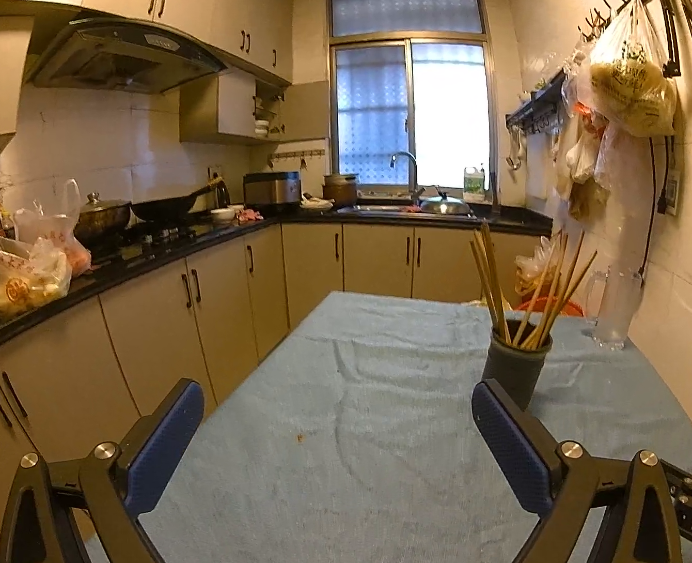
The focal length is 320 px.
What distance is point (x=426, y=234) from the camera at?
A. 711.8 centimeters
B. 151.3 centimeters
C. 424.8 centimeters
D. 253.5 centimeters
B
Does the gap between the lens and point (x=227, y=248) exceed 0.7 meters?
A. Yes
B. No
A
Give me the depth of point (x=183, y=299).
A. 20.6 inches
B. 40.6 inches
B
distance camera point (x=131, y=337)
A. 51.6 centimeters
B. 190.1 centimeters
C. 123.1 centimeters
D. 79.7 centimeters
D
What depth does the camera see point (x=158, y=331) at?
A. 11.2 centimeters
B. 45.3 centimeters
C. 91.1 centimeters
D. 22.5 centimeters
C
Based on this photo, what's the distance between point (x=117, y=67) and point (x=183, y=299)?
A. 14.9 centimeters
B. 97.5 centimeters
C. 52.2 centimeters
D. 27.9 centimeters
B
